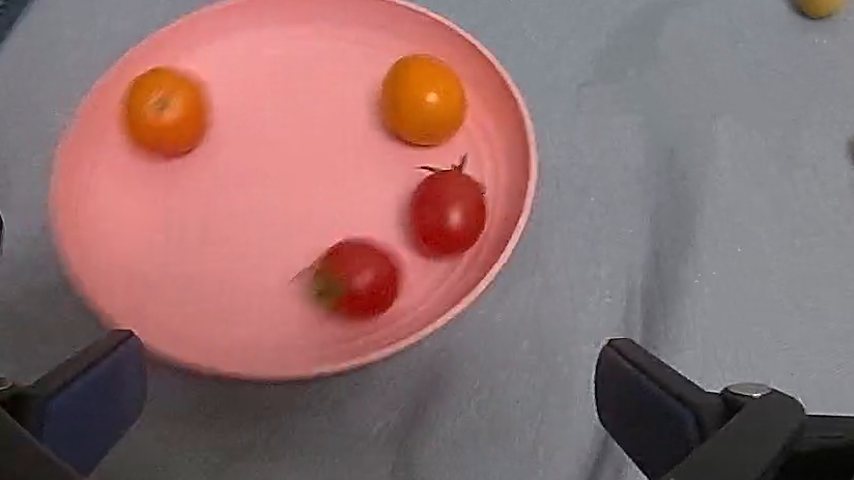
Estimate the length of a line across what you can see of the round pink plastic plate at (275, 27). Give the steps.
Real span ≈ 20.0 cm
Edge pixels: (48, 216), (534, 150)
Span in pixels = √((534 − 48)² + (216 − 150)²) = 490 px
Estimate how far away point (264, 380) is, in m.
0.278
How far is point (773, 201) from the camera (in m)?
0.308
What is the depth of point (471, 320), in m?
0.290
